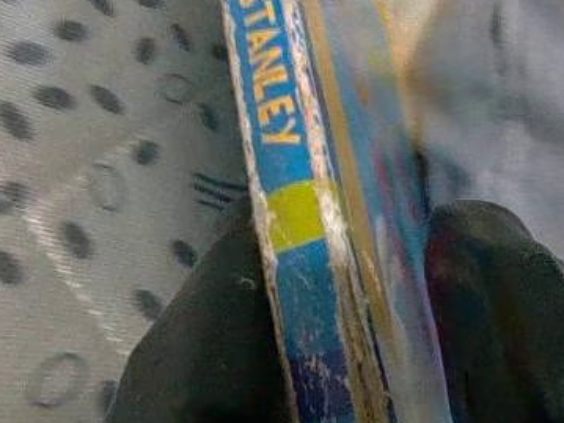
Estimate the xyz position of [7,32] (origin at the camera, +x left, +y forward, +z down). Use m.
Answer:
(0.056, 0.134, -0.037)

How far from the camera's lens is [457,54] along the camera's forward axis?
22.0 cm

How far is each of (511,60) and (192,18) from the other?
0.103 metres

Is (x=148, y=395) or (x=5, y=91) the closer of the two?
(x=148, y=395)

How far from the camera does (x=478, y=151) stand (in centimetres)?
20.4

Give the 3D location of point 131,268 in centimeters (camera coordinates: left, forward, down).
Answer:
(3.2, 13.8, 1.2)

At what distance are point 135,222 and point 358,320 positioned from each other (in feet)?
0.272

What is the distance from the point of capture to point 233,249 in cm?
7.9

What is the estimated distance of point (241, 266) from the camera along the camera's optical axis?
7.6 cm

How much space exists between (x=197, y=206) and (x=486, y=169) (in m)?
0.098

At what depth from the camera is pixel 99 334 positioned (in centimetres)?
12.9

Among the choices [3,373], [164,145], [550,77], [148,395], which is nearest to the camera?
[148,395]

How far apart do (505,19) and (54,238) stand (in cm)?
15.9

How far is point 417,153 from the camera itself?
222 mm

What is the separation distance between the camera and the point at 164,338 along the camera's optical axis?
6.9 centimetres

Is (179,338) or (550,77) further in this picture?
(550,77)

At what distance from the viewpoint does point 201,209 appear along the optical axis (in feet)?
0.514

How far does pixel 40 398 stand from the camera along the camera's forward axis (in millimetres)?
118

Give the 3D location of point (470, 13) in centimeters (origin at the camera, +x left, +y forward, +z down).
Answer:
(-6.7, 22.0, -7.0)

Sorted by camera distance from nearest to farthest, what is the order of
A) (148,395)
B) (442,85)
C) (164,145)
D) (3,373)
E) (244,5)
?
(148,395) → (244,5) → (3,373) → (164,145) → (442,85)

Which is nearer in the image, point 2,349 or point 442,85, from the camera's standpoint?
point 2,349

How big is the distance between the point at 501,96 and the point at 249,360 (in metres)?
0.163

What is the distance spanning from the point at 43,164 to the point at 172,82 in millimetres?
43
